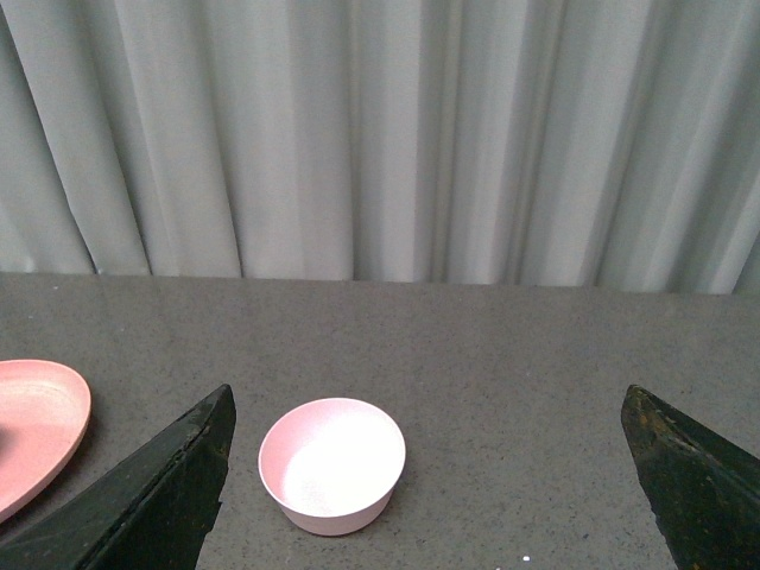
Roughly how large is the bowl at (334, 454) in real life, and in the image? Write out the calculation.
Physical size ≈ 12.0 cm
Edge pixels: (284, 511), (383, 412)
Size in the image = √((383 - 284)² + (511 - 412)²) = 140 px
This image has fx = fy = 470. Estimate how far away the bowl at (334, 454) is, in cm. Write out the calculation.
Distance = focal length · physical size / size in the image = 470 · 12.0 / 140 = 40.3 cm
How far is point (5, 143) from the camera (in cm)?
62.1
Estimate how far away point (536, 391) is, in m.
0.518
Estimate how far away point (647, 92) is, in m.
0.612
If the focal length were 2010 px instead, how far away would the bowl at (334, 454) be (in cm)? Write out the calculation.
Distance = focal length · physical size / size in the image = 2010 · 12.0 / 140 = 172.3 cm
